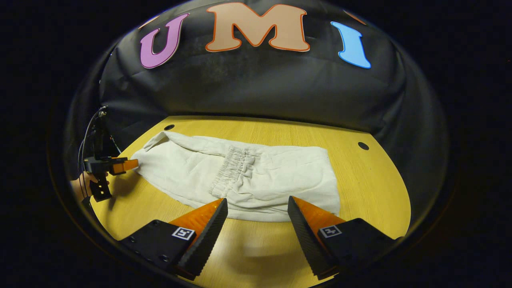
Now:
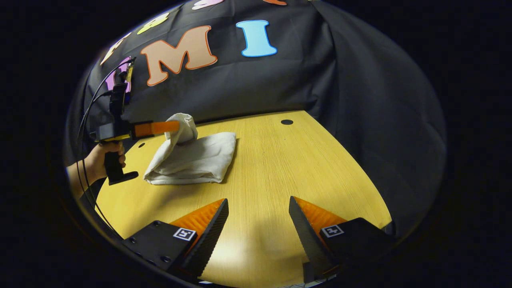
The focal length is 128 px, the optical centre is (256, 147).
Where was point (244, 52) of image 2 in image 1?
[341, 53]
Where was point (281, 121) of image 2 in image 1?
[358, 144]
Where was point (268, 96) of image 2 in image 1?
[350, 110]
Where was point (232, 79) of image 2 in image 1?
[324, 77]
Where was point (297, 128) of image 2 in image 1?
[375, 157]
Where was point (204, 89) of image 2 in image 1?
[286, 78]
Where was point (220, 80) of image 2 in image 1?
[310, 74]
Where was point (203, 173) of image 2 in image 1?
hidden
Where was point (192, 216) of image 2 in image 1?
on the gripper
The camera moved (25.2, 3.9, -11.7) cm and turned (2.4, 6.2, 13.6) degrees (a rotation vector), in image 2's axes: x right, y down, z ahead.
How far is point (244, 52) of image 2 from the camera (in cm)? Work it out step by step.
In image 1: (341, 53)
Lens distortion: too large to triangulate
Estimated depth ≈ 43.3 cm
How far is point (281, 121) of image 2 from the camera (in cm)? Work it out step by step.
In image 1: (358, 144)
Lens distortion: too large to triangulate
Estimated depth ≈ 56.8 cm
